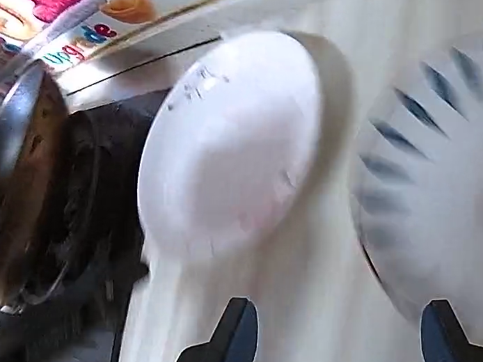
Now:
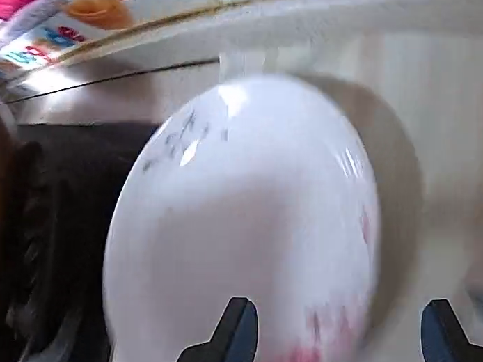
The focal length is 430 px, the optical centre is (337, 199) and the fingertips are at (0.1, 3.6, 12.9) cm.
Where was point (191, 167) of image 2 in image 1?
[202, 106]
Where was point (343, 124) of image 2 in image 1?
[306, 58]
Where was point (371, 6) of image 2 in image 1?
out of view
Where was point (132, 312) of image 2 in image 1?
[160, 225]
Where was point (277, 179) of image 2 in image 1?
[264, 107]
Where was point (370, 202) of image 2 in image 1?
[324, 110]
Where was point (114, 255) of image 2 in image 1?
[145, 182]
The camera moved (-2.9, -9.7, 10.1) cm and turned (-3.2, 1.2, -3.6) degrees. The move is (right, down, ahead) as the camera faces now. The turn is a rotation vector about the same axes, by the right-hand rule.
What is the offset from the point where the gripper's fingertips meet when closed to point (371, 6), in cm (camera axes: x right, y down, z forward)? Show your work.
In image 1: out of view, so can't triangulate
Estimated depth ≈ 21.7 cm
Right of the camera ≈ 1.9 cm
Down from the camera ≈ -10.5 cm
From the fingertips = (right, down, depth) - fingertips = (1.9, -10.5, 21.7) - (0.1, 3.6, 12.9) = (1.8, -14.1, 8.8) cm
Between the fingers? no
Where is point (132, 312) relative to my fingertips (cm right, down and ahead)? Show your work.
In image 1: (160, 225)
Lens distortion: too large to triangulate
Estimated depth ≈ 26.8 cm
Right of the camera ≈ -14.3 cm
Down from the camera ≈ 7.9 cm
From the fingertips = (right, down, depth) - fingertips = (-14.3, 7.9, 26.8) - (0.1, 3.6, 12.9) = (-14.4, 4.3, 13.9) cm
Between the fingers? no
